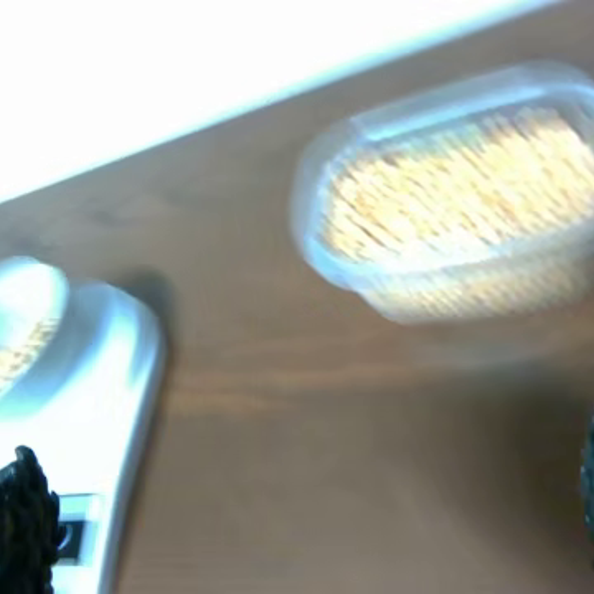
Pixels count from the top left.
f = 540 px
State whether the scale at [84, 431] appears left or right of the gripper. My answer: left.
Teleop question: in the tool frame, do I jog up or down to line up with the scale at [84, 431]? Go down.
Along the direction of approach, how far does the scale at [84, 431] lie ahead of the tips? It's 0.198 m.
